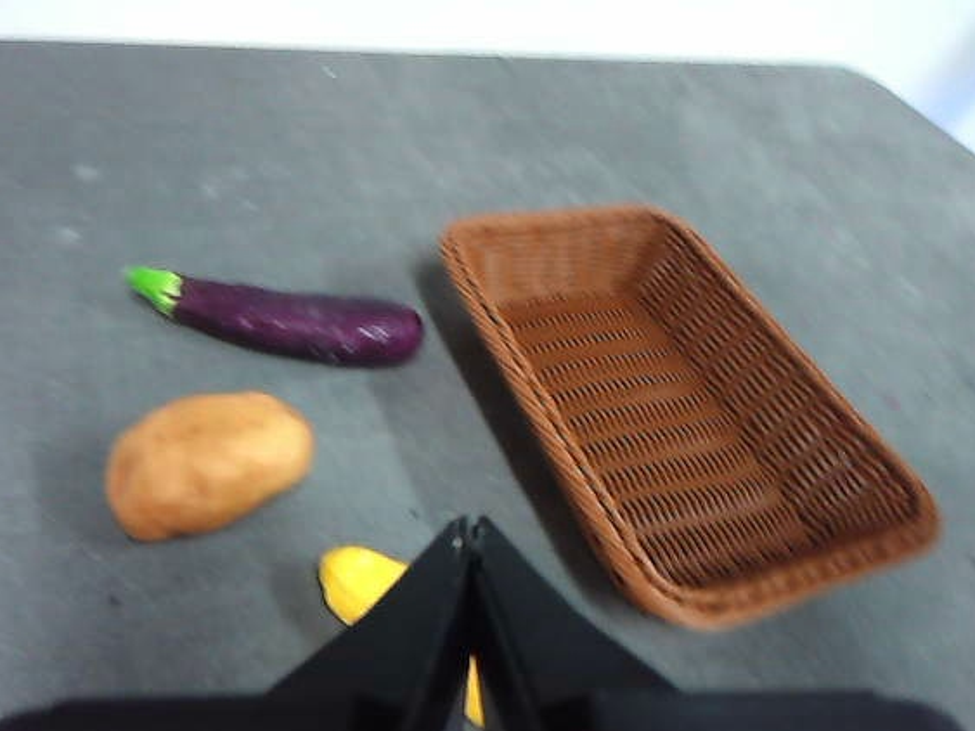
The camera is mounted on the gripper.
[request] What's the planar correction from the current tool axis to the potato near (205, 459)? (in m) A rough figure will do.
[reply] Left: 0.12 metres; down: 0.08 metres.
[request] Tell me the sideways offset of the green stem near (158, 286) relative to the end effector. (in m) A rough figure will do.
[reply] Left: 0.18 metres.
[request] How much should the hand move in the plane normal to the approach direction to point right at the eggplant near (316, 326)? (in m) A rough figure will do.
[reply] Left: 0.09 metres; down: 0.06 metres.
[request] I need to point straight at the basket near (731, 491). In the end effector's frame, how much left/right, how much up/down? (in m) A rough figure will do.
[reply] Right: 0.15 metres; down: 0.15 metres.
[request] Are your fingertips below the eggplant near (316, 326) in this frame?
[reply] Yes.
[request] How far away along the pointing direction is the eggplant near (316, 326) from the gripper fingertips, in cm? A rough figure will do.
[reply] Roughly 32 centimetres.
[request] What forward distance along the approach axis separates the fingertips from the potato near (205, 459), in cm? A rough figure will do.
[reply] Roughly 20 centimetres.
